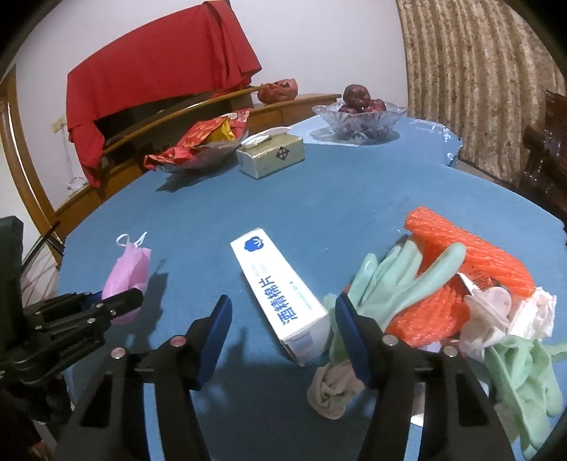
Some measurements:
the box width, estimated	3.2 cm
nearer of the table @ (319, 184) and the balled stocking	the balled stocking
